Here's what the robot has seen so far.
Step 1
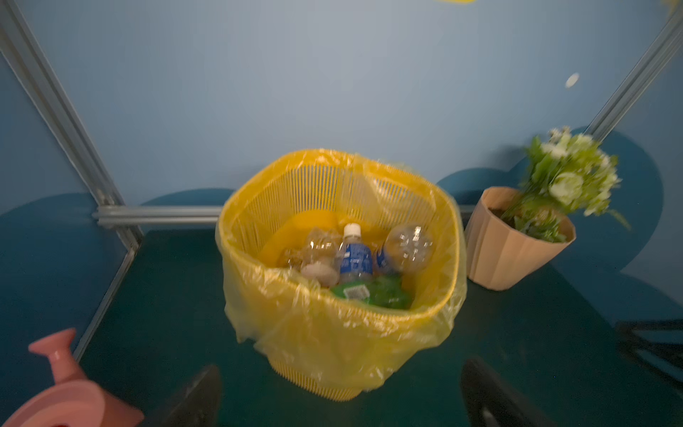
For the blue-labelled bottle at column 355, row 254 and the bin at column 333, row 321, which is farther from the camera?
The blue-labelled bottle

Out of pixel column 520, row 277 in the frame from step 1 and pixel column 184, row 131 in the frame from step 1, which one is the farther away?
Pixel column 520, row 277 in the frame from step 1

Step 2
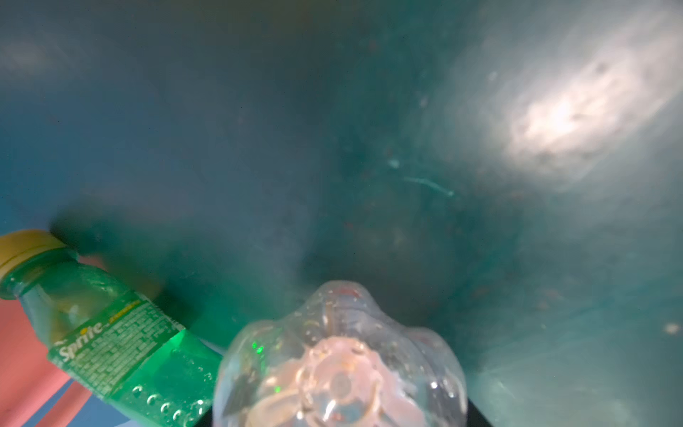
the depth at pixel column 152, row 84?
62 mm

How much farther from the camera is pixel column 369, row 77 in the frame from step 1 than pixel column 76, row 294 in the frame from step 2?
352 mm

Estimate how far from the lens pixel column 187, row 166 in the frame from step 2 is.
75 mm

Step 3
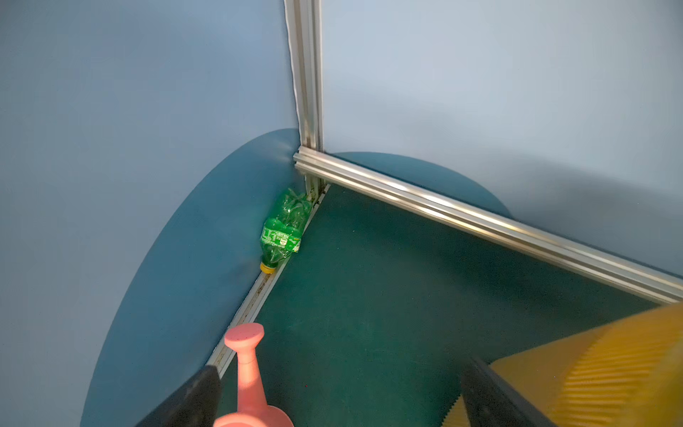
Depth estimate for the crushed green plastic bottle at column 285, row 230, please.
419 mm

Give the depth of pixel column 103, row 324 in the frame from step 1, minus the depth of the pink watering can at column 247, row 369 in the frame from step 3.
175 mm

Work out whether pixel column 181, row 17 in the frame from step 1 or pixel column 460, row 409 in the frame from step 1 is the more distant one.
Pixel column 460, row 409 in the frame from step 1

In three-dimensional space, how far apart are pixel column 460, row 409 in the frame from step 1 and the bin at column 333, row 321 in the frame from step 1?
397 mm

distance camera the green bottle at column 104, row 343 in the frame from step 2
102 mm

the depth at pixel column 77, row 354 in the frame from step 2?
98 mm

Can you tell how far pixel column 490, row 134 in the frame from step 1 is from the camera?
585 mm

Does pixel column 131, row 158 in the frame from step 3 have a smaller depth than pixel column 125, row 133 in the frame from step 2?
Nope

